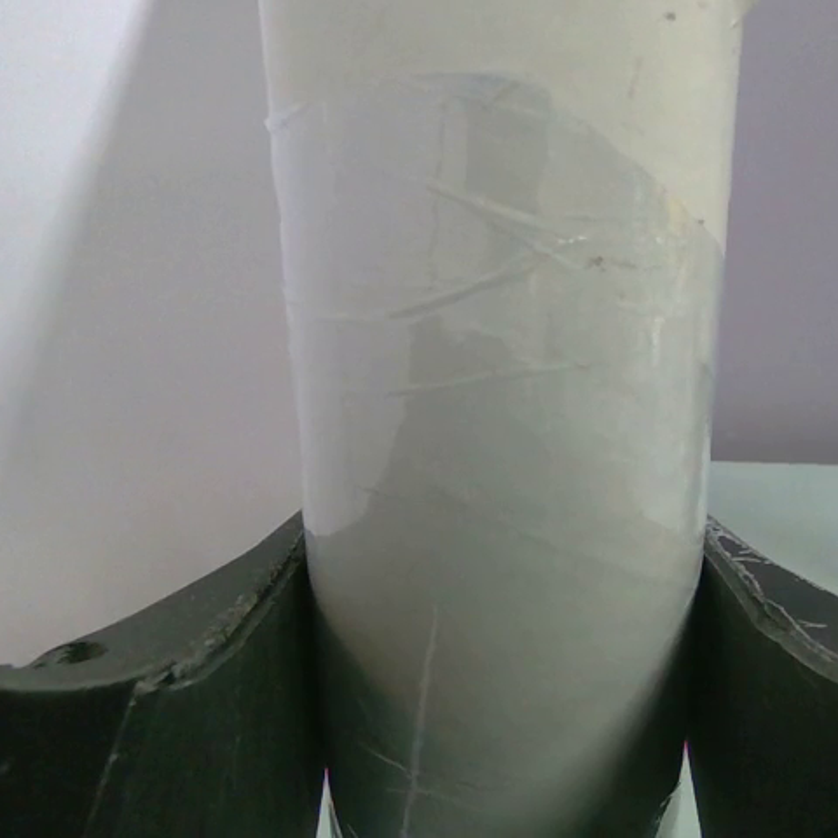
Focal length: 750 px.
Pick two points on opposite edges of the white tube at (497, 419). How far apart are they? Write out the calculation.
Actual size ≈ 5.3 cm
Endpoints: (301, 419), (707, 419)
Apparent size = 707 − 301 = 406 px
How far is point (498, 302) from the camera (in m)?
0.081
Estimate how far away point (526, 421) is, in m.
0.084
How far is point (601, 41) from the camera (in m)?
0.076
